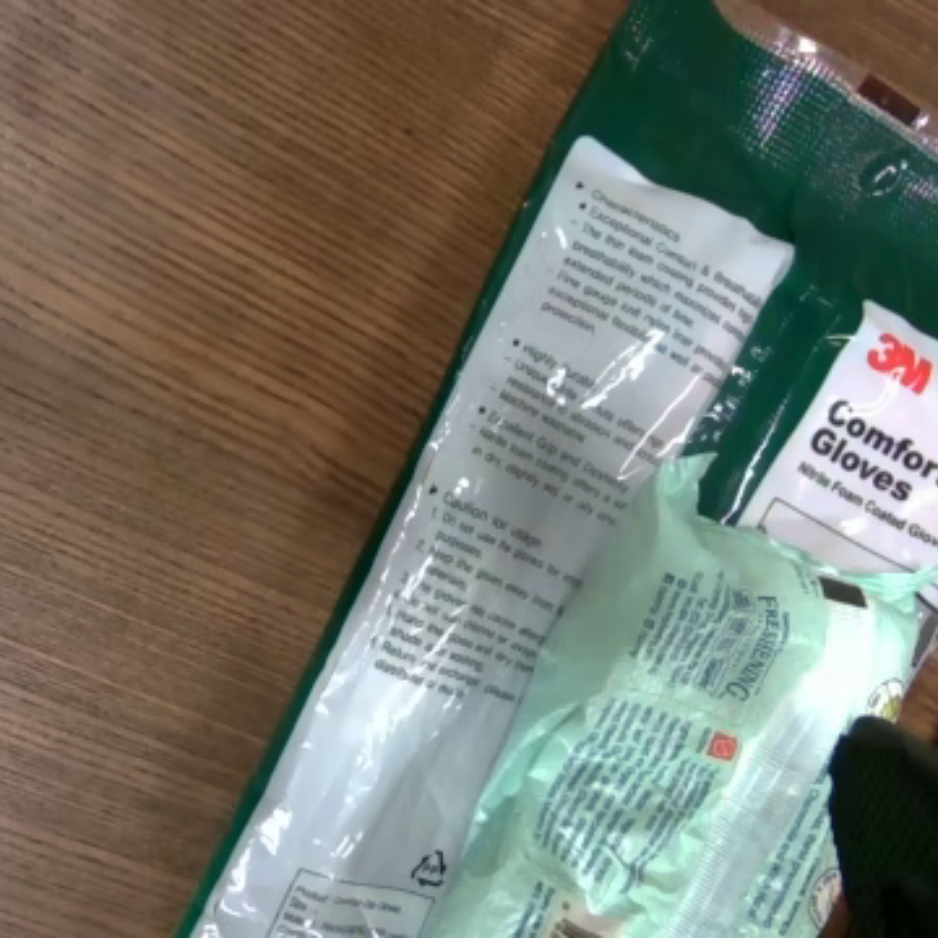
1. Cropping away the half of the image without the pale green packet located at (720, 655), which half would be kept, left or right?
right
2. If this photo were placed immediately to the left of another photo, would the package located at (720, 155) be closer to the join than to this photo's outer edge?
yes
3. Nudging the package sideways with fingers on its right side in the camera's view: away from the gripper or toward the gripper?
toward the gripper
4. If the pale green packet located at (720, 655) were knocked straight sideways toward the closer of the photo's left and right edges, which edge would it head for, right or left?
right
